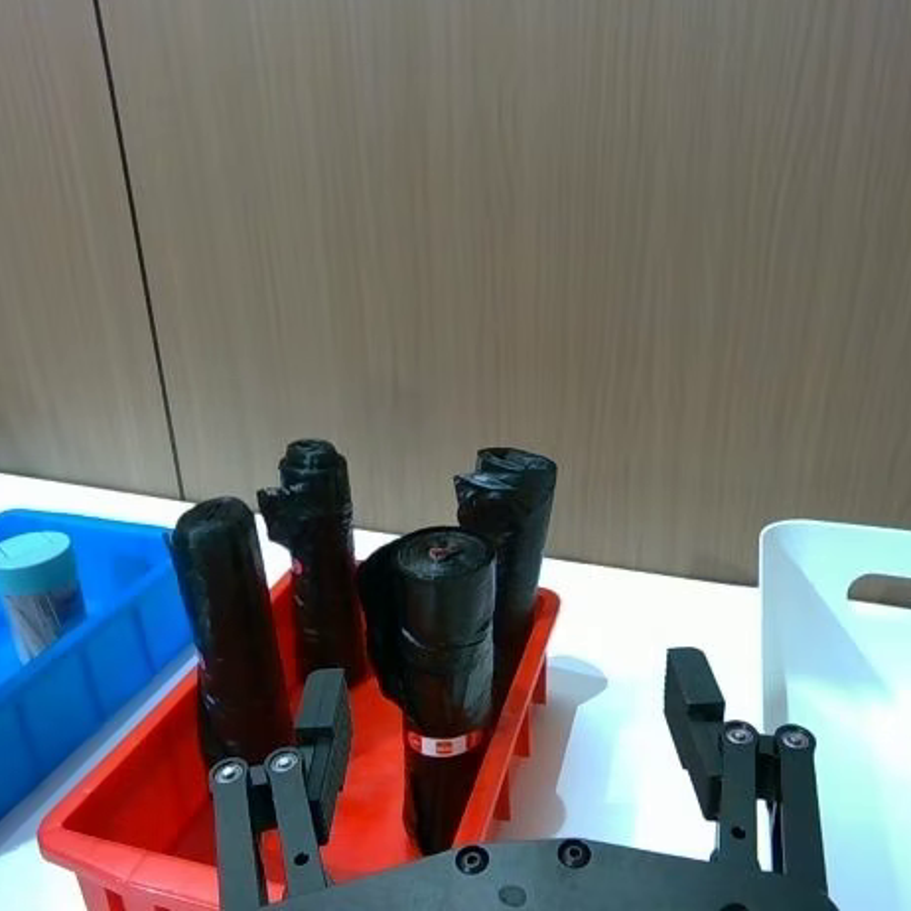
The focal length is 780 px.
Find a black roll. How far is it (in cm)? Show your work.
Location: (245, 718)
Edge pixels: (194, 637), (272, 625)
Size in pixels = √((272 - 194)² + (637 - 625)²) = 79 px
Physical size ≈ 3.7 cm
Distance from the camera = focal length · physical size / size in pixels = 780 · 3.7 / 79 = 36.5 cm
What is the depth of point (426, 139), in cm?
56.8
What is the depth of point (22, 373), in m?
0.767
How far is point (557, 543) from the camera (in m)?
0.654
